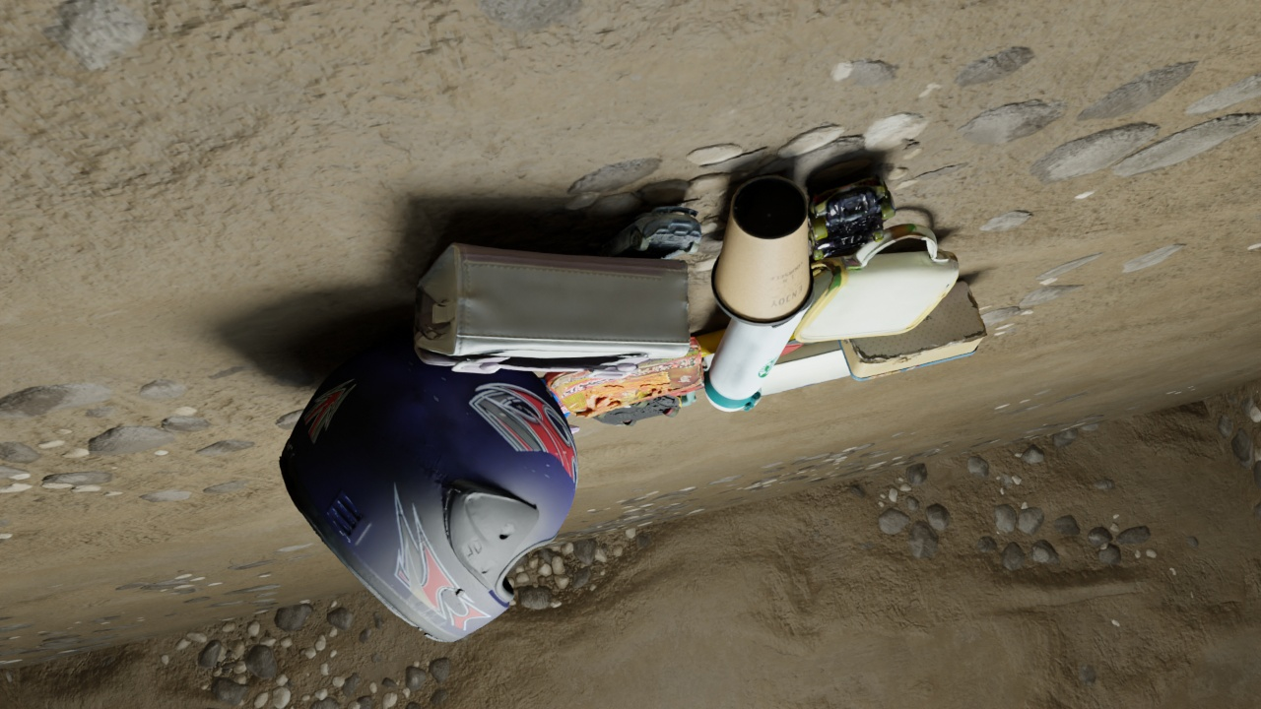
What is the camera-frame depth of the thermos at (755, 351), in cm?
98.9
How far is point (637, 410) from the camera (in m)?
1.232
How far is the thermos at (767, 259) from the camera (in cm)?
77.8
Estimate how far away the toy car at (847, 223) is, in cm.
80.1
